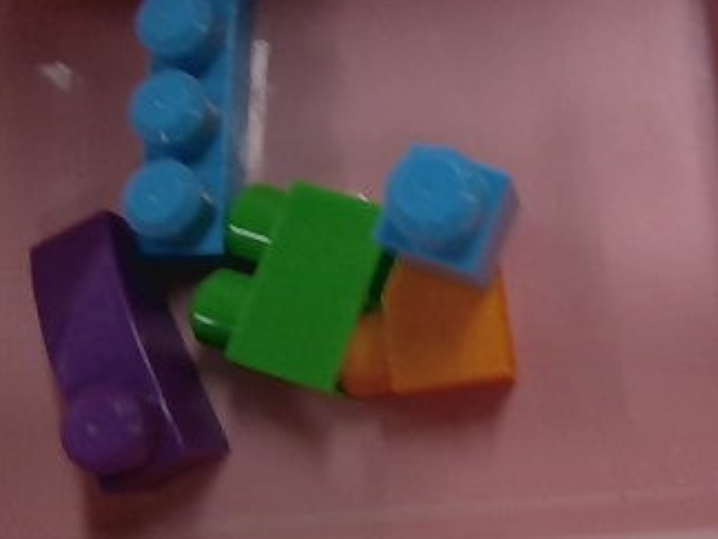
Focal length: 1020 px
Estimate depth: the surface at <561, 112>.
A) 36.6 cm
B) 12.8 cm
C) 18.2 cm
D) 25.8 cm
A
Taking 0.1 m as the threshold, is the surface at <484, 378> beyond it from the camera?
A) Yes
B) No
A
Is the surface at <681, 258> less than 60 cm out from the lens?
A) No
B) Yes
B
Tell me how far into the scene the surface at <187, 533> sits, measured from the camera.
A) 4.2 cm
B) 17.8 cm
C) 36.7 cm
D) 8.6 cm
C
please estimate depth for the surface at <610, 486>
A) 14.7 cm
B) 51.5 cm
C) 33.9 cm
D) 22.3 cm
C
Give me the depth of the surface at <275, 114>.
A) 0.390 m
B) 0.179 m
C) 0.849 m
A
